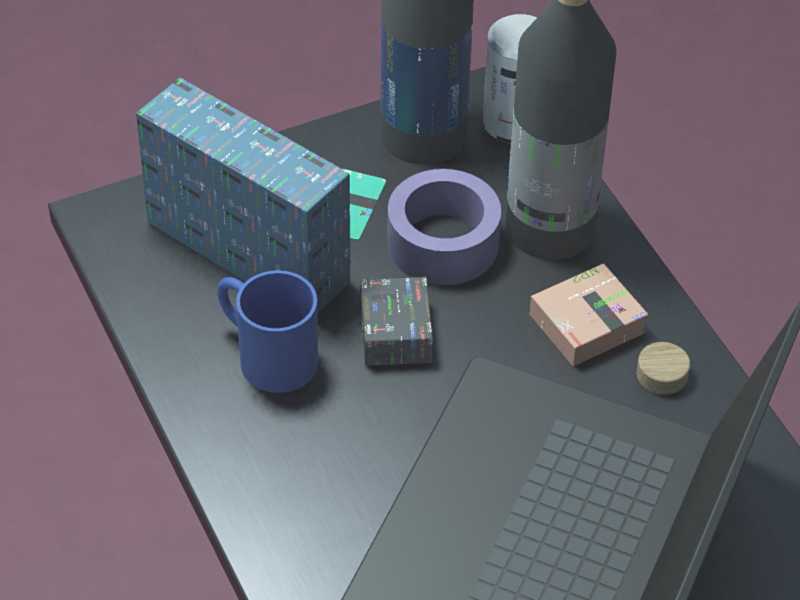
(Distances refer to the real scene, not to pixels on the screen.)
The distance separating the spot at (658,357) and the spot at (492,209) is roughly 0.2 m.
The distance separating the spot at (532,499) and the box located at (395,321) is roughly 0.2 m.
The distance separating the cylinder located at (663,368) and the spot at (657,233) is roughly 1.2 m.
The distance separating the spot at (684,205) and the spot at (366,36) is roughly 0.6 m.
